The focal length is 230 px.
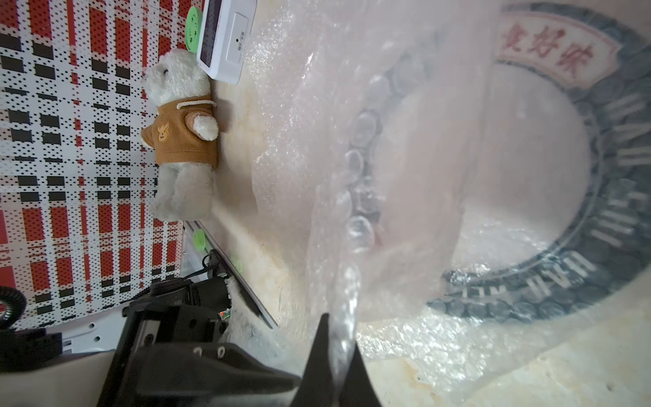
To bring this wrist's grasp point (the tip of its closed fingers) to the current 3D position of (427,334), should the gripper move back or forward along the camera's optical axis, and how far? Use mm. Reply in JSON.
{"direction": "forward", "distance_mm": 91}

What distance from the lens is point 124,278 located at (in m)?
0.612

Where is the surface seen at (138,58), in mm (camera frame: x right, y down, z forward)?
(-396, -277, 477)

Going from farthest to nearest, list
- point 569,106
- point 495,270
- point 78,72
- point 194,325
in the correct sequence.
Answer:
point 78,72, point 194,325, point 495,270, point 569,106

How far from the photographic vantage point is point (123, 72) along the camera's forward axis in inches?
18.50

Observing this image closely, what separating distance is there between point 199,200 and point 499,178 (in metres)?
0.435

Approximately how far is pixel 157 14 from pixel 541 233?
69.9 cm

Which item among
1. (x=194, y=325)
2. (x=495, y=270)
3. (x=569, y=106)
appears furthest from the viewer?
(x=194, y=325)

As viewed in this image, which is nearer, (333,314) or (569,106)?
(333,314)

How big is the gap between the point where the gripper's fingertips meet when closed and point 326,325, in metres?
0.014

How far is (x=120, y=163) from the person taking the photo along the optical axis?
1.702 feet

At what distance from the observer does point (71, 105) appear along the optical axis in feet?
1.430

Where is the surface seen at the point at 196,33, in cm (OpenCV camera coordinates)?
(-23.1, -27.7, 40.4)

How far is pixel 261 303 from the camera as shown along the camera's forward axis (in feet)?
1.227

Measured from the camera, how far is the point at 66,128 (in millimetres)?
442

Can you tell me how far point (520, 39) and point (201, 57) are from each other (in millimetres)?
443

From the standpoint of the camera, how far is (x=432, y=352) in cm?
18.4

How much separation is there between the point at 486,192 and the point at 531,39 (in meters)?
0.087

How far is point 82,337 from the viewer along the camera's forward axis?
29.9 centimetres

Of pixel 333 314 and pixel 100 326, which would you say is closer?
pixel 333 314

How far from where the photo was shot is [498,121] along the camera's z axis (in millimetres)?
149

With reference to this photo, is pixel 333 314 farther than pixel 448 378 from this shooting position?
No

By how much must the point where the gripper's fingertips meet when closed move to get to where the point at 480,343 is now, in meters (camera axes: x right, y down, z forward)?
(0.109, 0.044, 0.066)

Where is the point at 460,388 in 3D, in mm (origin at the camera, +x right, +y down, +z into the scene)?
(102, 133, 173)

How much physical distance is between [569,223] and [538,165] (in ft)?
0.115

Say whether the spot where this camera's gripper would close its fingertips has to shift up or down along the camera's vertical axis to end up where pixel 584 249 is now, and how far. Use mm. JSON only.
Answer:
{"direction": "up", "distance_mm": 25}

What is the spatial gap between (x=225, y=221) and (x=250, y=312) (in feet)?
0.558
